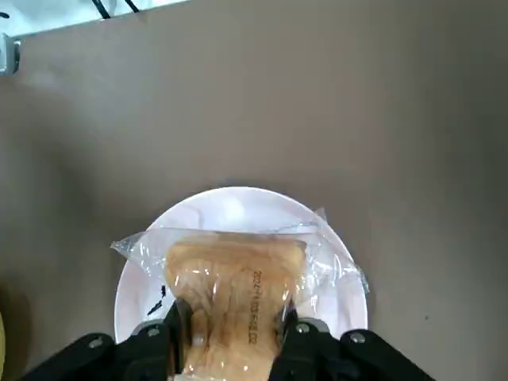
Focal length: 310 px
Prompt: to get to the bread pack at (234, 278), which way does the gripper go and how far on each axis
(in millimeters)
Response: left: 1, up: 13, back: 4

